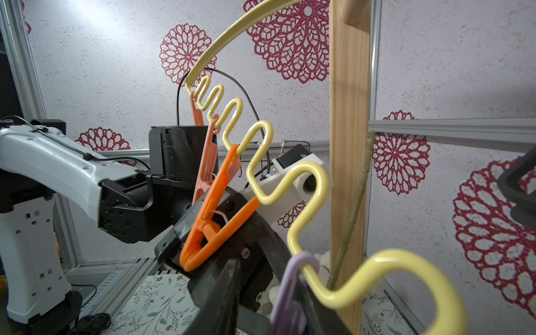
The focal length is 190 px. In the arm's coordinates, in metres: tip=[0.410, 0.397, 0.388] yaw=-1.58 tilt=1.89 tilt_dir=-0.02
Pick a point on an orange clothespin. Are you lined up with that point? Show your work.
Orange clothespin: at (194, 255)
Where the gripper would land if lowered straight down: (268, 328)
Error right in the picture ≈ -0.046 m
Error up in the picture ≈ 0.022 m
Picture right, in the arm's axes = (cos(yaw), sin(yaw)) = (cos(-1.58), sin(-1.58)) = (-0.009, -1.000)
Picture up, in the arm's axes = (-sin(yaw), cos(yaw)) = (1.000, -0.009)
Move = error right × picture right + error up × picture up = -0.046 × (-0.009, -1.000) + 0.022 × (1.000, -0.009) = (0.022, 0.046) m
Goal = tip + move = (0.410, 0.397) + (0.022, 0.046) = (0.432, 0.443) m
Length of the move = √(0.022² + 0.046²) = 0.051 m
Lined up (within 0.02 m)? 0.051 ≥ 0.02, so no
